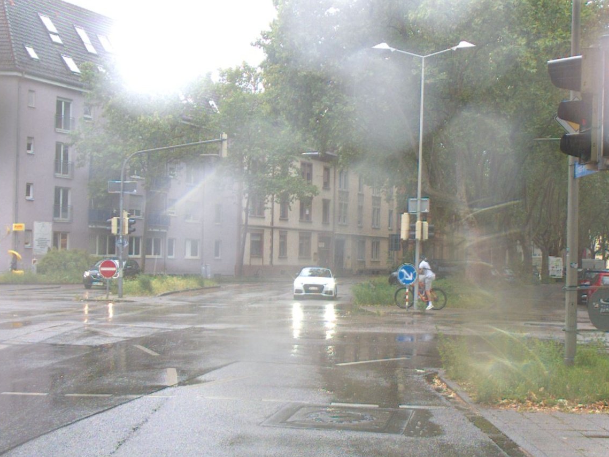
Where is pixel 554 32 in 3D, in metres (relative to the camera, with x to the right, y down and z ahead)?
(2.06, -1.54, 7.16)

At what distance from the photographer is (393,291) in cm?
3314

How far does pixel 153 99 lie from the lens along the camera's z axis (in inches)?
2203

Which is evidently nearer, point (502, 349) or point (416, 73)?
point (502, 349)

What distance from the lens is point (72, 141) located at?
5216 centimetres

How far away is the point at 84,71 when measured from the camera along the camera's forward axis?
182 feet

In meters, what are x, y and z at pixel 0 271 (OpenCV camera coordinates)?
(-18.51, 2.49, 52.67)

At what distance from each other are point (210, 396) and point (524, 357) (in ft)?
13.9

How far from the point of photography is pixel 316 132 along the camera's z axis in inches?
1711

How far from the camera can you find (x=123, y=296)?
29.8 m

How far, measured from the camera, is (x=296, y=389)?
9811 millimetres

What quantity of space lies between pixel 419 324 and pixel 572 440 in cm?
2028

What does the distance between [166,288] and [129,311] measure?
7.28 metres

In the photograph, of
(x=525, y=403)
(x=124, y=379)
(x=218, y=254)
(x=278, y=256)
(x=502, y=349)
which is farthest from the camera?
(x=278, y=256)

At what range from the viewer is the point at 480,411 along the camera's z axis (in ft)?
28.7

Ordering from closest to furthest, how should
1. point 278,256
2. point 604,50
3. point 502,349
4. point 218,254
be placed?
point 604,50 < point 502,349 < point 218,254 < point 278,256

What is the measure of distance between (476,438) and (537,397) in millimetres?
2072

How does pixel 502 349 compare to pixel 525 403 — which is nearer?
pixel 525 403

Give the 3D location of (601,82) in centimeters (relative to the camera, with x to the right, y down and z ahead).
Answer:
(246, -115, 718)

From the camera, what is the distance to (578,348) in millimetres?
11180

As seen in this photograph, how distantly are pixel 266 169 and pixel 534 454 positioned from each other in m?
57.7

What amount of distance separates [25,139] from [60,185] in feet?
12.5

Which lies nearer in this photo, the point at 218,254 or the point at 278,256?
the point at 218,254
